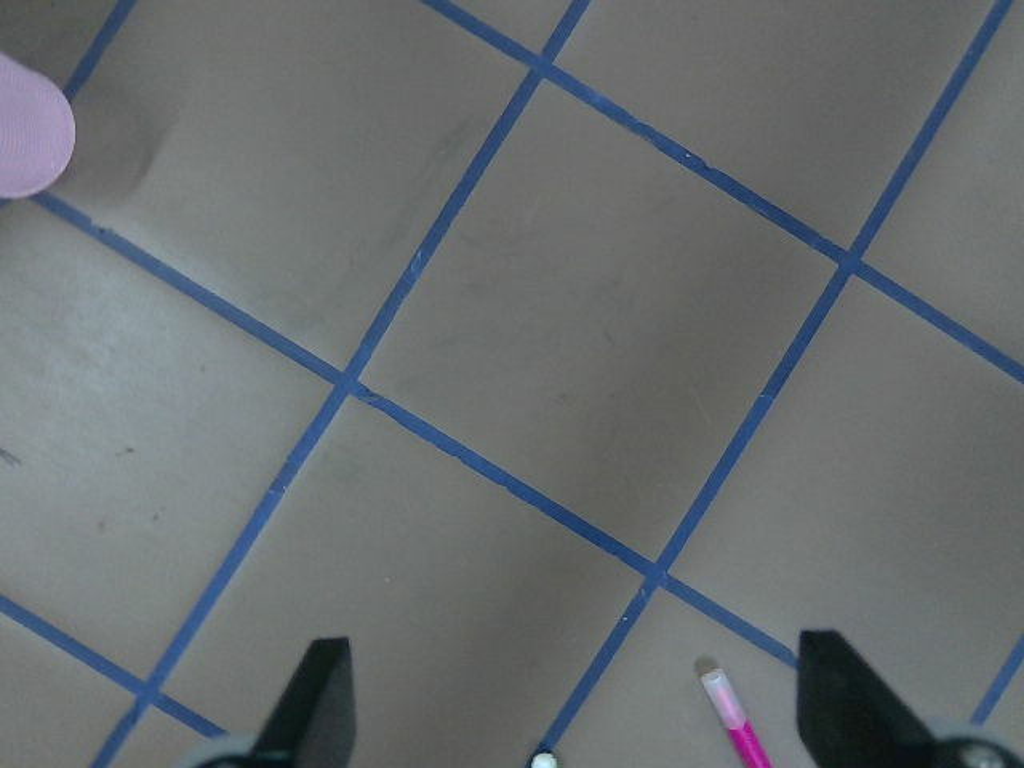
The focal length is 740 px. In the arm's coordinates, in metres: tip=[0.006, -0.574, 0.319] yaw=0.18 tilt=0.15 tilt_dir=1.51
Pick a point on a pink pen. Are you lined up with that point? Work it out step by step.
Pink pen: at (716, 684)
Where the gripper would land: (519, 488)
Gap right in the picture: about 0.125 m
Gap up in the picture: about -0.128 m
Picture right, in the arm's axes = (cos(yaw), sin(yaw)) = (cos(0.18), sin(0.18)) = (0.984, 0.179)
Picture up, in the arm's axes = (-sin(yaw), cos(yaw)) = (-0.179, 0.984)
Move = gap right * picture right + gap up * picture up = 0.125 * (0.984, 0.179) + (-0.128) * (-0.179, 0.984) = (0.146, -0.104) m
New position = tip + move = (0.006, -0.574) + (0.146, -0.104) = (0.152, -0.678) m
Length of the move = sqrt(0.146^2 + (-0.104)^2) = 0.179 m
Lined up (within 0.02 m)? 0.179 >= 0.02, so no
